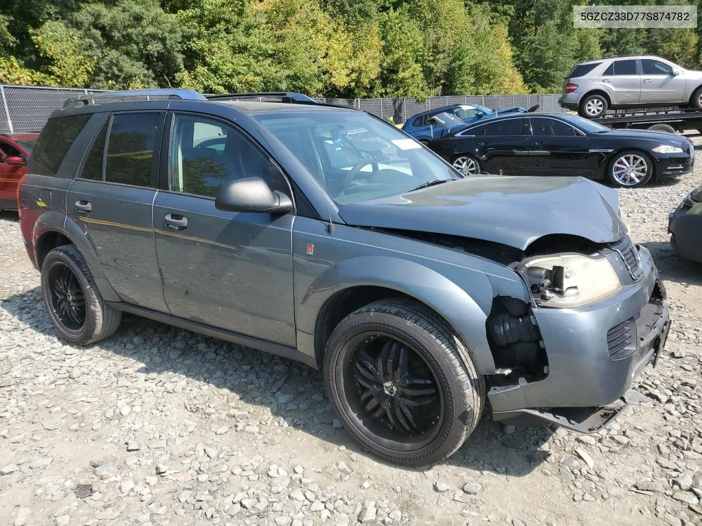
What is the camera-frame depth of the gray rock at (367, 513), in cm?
253.9
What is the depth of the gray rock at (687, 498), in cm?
251.6
